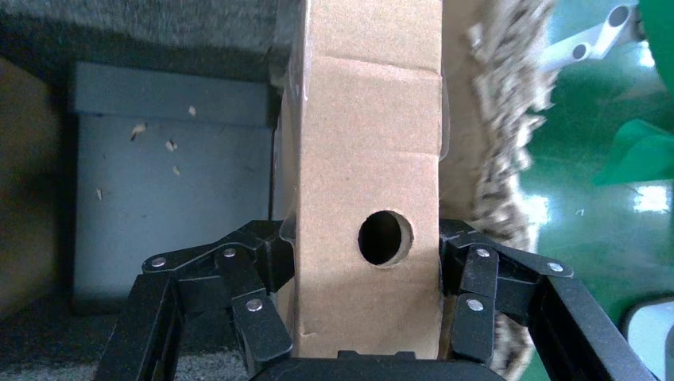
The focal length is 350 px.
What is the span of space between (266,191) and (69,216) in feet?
0.589

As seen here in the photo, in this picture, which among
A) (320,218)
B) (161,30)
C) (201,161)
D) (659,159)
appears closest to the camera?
(320,218)

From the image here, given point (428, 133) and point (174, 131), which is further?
point (174, 131)

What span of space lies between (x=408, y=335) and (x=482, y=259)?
3.8 cm

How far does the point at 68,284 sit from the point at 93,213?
73mm

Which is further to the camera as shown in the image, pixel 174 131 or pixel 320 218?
pixel 174 131

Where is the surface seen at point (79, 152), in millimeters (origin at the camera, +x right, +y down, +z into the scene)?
(-231, -38, 305)

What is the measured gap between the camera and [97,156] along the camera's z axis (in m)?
0.308

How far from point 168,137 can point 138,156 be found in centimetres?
3.2

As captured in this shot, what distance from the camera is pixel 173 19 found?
0.768 ft

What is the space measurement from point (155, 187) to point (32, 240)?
0.373 ft

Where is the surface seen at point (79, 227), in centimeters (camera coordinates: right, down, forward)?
(-23.5, 3.0, 31.0)

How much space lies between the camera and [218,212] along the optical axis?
33.6cm

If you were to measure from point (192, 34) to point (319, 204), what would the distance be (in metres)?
0.198

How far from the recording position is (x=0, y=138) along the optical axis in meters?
0.277

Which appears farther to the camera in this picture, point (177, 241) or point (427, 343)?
point (177, 241)

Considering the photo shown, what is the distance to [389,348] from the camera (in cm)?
12.0

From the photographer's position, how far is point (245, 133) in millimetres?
334

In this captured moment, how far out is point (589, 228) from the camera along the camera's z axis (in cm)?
70.5

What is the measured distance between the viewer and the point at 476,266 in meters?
0.105

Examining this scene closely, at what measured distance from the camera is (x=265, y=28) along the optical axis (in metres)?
0.246

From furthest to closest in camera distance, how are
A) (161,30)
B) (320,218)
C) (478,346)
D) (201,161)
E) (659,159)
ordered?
(659,159)
(201,161)
(161,30)
(320,218)
(478,346)

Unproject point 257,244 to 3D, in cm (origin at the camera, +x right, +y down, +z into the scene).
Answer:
(-2.8, 1.7, 11.9)
